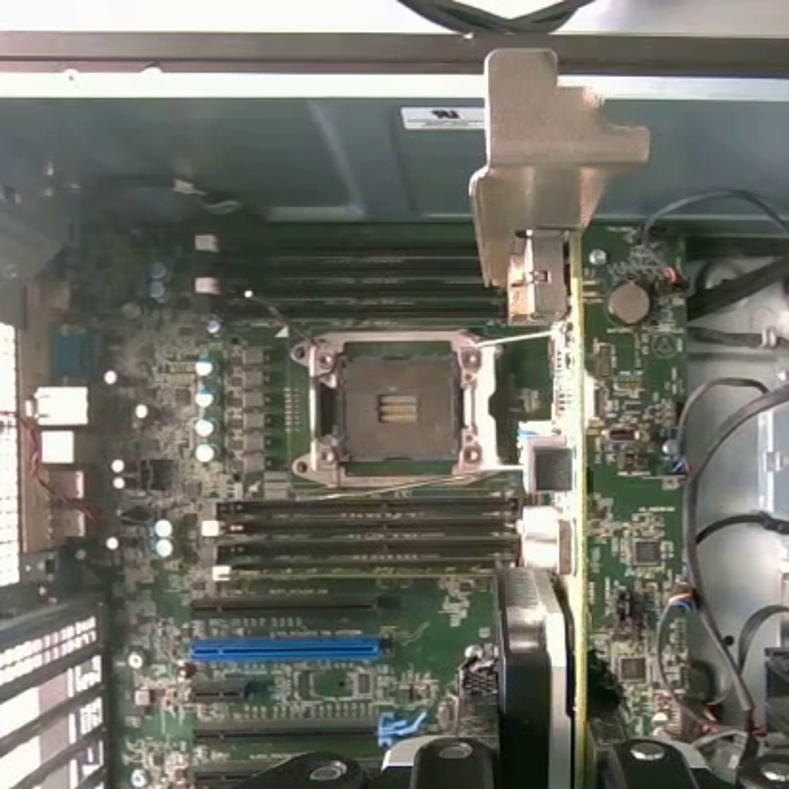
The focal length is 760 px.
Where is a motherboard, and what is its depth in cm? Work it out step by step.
Position in the image: (338, 439)
Endpoints: (86, 530), (677, 504)
Apparent size = √((677 − 86)² + (530 − 504)²) = 592 px
Actual size ≈ 28.7 cm
Distance from the camera = focal length × actual size ÷ apparent size = 760 × 28.7 ÷ 592 = 36.8 cm
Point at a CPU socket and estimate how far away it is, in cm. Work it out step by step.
Position in the image: (401, 416)
Endpoints: (310, 410), (490, 407)
Apparent size = √((490 − 310)² + (410 − 407)²) = 180 px
Actual size ≈ 8.7 cm
Distance from the camera = focal length × actual size ÷ apparent size = 760 × 8.7 ÷ 180 = 36.7 cm
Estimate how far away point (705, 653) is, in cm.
38.9
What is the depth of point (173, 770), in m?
0.368
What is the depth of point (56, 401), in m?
0.335
